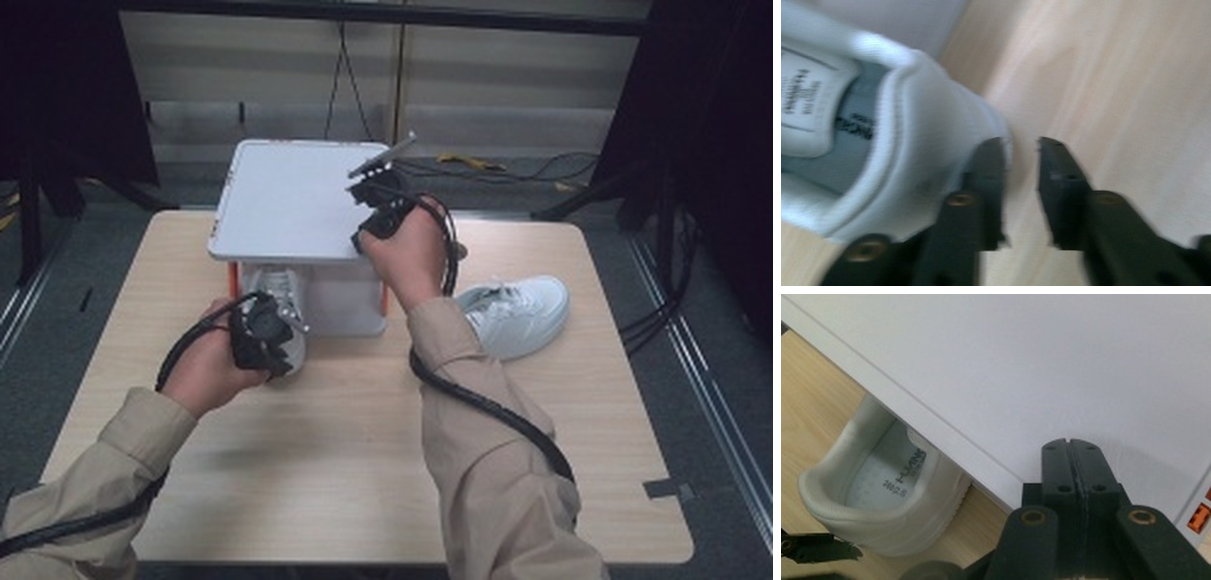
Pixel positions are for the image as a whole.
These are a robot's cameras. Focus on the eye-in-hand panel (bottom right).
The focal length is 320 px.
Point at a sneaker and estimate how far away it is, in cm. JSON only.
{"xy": [887, 492], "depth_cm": 23.1}
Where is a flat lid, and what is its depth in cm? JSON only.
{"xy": [1060, 353], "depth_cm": 12.9}
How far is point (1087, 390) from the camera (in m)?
0.123
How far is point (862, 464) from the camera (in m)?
0.232
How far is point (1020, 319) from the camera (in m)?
0.136
